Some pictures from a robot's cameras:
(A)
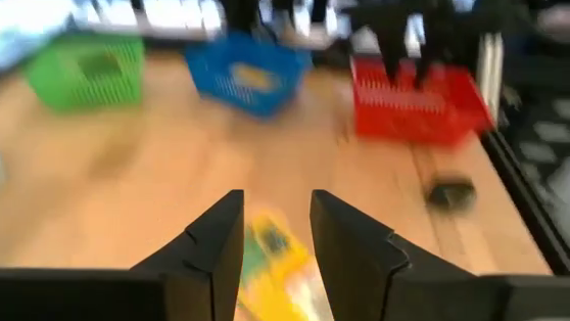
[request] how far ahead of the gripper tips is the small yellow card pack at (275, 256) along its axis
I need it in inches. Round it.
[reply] 6 inches
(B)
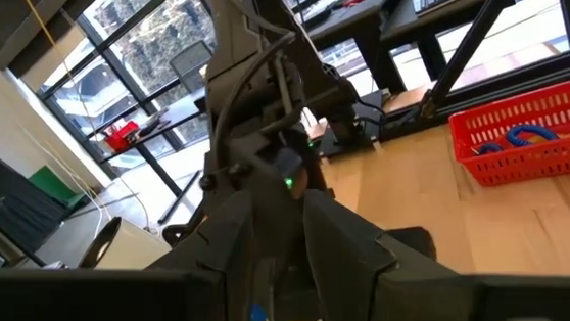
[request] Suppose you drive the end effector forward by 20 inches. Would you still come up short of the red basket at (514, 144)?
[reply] no
